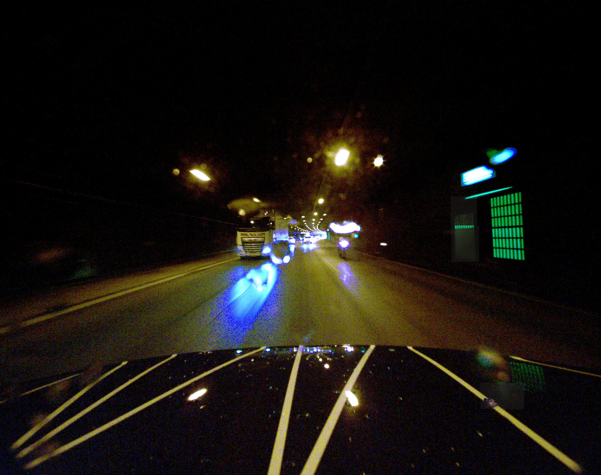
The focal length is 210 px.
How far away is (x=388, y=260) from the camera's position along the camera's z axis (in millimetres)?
13042

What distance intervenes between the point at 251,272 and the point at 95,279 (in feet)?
21.4

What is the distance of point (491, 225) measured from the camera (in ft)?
27.0

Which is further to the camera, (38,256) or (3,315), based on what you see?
(38,256)

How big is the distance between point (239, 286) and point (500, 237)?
9759 millimetres

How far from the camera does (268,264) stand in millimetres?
13168

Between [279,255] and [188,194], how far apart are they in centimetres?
906

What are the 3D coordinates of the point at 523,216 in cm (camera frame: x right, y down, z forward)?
(674, -71, 641)

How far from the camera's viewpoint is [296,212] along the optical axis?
28.8 m

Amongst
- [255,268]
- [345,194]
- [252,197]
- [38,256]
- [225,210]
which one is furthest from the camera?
[225,210]

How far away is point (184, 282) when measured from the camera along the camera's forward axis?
8.46 m

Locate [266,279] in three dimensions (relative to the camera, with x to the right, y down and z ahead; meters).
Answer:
(-1.45, 1.59, 8.59)

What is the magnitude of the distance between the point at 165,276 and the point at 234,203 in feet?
33.4

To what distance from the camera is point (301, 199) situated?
63.1 ft

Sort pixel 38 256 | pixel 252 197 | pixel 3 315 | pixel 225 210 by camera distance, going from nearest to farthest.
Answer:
1. pixel 3 315
2. pixel 38 256
3. pixel 252 197
4. pixel 225 210

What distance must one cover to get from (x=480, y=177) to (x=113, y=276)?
51.3ft

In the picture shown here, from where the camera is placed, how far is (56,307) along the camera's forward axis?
5589 millimetres

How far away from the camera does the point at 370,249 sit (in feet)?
65.2

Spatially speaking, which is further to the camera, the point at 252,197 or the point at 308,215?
the point at 308,215

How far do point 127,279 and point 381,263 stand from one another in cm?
1234

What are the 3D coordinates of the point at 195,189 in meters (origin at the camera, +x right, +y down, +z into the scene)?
(-6.58, -3.13, 13.13)

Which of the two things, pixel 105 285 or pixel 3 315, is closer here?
pixel 3 315

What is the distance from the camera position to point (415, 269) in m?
9.40
